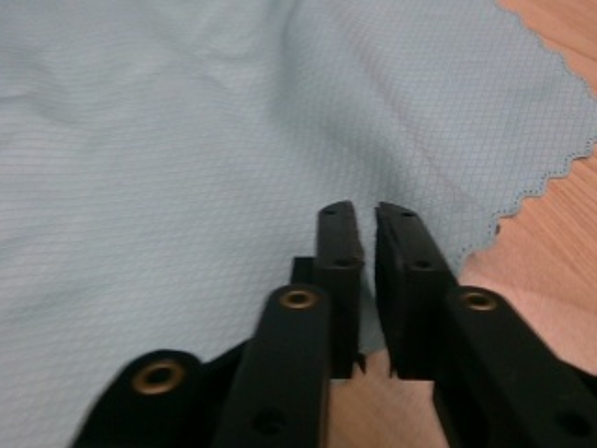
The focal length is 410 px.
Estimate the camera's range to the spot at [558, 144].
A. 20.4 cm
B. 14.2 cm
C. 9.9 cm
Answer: B
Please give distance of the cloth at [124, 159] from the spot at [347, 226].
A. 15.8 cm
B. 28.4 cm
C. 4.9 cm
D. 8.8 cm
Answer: D
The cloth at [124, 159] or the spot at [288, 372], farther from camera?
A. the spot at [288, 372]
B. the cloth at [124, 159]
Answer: B
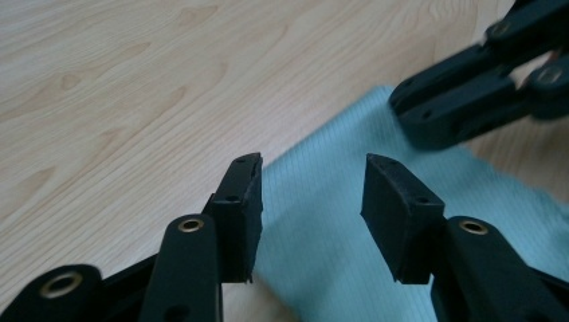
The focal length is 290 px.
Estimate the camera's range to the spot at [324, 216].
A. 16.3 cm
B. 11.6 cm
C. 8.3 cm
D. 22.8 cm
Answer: B
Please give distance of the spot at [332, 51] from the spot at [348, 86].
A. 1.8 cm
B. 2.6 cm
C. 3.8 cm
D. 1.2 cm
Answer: C
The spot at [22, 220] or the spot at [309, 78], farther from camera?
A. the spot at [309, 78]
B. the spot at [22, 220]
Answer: A
